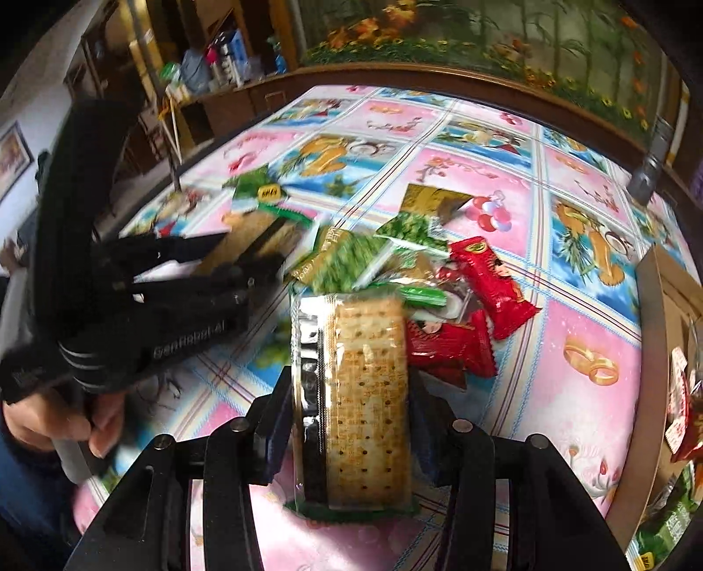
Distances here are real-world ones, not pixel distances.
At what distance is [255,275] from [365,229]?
0.087 metres

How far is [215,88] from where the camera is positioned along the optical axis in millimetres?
1065

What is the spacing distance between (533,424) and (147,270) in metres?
0.245

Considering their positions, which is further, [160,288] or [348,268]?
[348,268]

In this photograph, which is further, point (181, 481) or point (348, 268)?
point (348, 268)

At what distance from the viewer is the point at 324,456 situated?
8.9cm

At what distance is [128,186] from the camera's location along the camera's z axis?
2365 millimetres

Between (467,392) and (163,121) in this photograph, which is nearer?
(467,392)

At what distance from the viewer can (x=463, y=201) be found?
16.6cm

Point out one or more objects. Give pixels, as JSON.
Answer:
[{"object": "cardboard box", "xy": [654, 351]}, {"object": "grey flashlight", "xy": [646, 175]}]

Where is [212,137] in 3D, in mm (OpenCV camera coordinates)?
(-959, -1180, 1483)

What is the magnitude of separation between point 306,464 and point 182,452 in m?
0.046

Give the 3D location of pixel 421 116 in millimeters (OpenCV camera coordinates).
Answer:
(110, -277, 318)

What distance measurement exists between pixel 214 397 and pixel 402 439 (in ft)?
0.350

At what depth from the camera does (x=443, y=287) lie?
0.154 metres

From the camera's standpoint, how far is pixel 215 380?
0.461 feet

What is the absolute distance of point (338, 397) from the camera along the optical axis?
3.89 inches

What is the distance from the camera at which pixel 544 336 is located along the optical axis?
0.420ft
